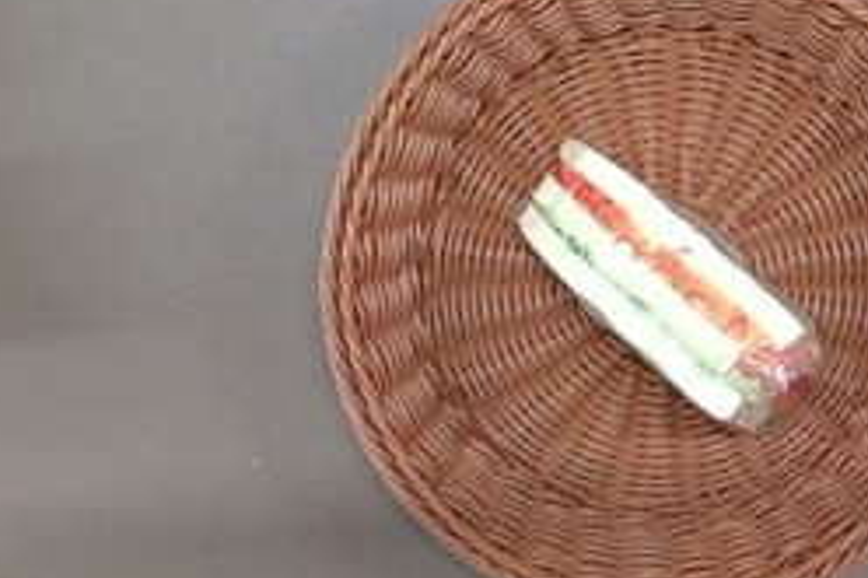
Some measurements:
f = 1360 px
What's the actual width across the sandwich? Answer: 51mm or so.
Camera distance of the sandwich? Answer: Around 526mm.
